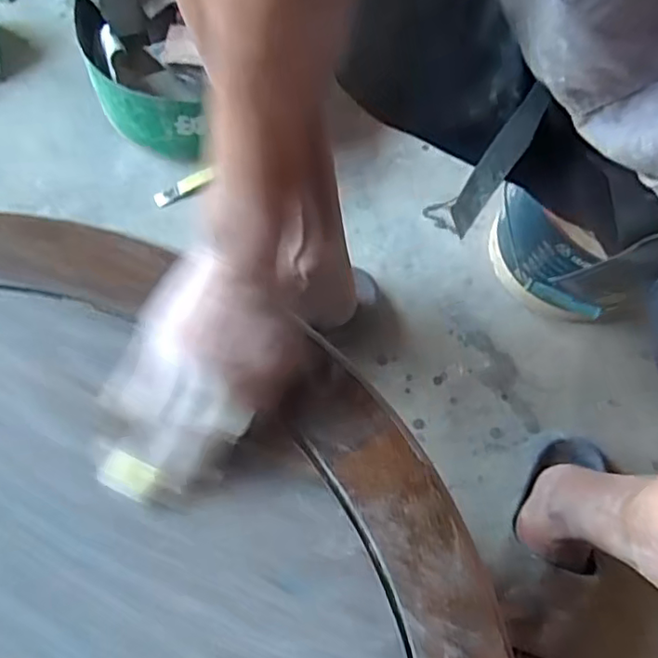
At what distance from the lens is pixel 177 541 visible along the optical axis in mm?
358

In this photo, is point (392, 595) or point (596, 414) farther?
point (596, 414)

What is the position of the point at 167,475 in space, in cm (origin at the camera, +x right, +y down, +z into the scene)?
(-10.8, 9.8, 36.0)

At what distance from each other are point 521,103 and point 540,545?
14.69 inches

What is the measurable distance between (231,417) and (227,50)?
217 mm

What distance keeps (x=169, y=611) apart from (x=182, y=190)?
519mm

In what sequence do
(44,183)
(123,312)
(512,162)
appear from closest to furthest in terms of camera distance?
(123,312)
(512,162)
(44,183)

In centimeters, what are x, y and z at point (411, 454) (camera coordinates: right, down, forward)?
(5.6, 9.0, 39.8)

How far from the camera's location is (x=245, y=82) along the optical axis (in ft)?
1.067

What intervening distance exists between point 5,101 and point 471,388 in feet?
2.267

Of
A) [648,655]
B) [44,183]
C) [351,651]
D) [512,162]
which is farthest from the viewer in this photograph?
[44,183]

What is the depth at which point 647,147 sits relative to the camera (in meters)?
0.268

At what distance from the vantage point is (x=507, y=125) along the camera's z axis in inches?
17.82

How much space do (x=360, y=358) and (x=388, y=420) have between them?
0.256 metres

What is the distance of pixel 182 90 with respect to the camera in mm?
698

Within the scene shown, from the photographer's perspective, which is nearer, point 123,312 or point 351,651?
point 351,651

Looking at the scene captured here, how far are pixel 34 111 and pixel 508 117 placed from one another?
23.64 inches

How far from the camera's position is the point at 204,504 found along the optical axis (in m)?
0.365

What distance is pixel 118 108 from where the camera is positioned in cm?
68.4

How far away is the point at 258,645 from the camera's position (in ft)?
1.123

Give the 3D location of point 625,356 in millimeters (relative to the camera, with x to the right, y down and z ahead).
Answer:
(335, 37, 693)

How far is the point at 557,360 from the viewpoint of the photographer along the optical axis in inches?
27.09

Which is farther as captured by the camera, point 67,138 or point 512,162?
point 67,138
